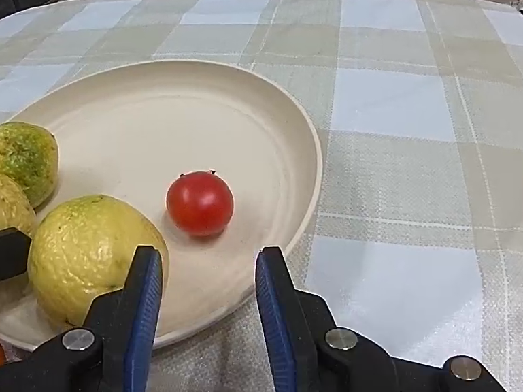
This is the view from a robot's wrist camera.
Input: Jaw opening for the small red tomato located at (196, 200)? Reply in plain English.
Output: The true width of the small red tomato located at (196, 200) is 3 cm.
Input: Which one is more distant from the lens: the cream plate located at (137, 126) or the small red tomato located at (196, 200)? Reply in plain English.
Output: Of the two, the cream plate located at (137, 126) and the small red tomato located at (196, 200), the farther is the cream plate.
